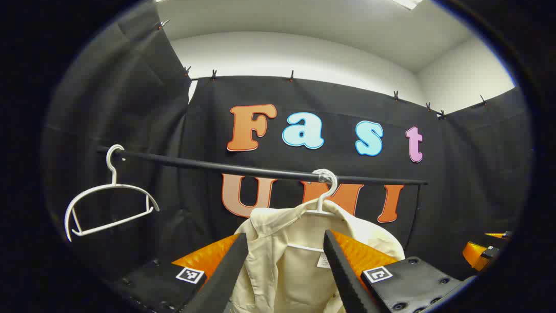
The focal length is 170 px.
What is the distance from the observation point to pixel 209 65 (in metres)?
1.193

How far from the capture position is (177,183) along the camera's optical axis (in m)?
0.822

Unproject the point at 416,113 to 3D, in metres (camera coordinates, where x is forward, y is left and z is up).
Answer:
(0.892, -1.067, 0.393)

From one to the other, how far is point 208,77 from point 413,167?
1612 mm

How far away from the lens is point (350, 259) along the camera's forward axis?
0.086 meters

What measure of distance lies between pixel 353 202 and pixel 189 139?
1.009 metres

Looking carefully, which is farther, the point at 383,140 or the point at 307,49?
the point at 307,49

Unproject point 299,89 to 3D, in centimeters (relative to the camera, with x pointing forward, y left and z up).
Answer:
(97.2, -13.6, 49.2)

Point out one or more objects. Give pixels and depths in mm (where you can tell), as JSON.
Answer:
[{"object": "empty white hanger", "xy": [108, 203]}, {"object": "black rail", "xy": [215, 165], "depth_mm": 254}, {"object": "cream shirt", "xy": [286, 270]}]

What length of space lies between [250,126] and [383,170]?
80.0 cm

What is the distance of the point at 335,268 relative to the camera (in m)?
0.090

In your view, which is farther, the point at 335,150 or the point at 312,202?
the point at 335,150

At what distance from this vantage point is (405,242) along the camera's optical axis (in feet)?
2.068

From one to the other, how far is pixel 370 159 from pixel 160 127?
3.893ft

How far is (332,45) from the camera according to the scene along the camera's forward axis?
1.428 meters

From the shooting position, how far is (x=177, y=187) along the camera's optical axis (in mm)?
820

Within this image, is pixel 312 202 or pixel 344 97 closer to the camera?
pixel 312 202

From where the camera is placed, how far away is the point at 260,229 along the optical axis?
1.049ft
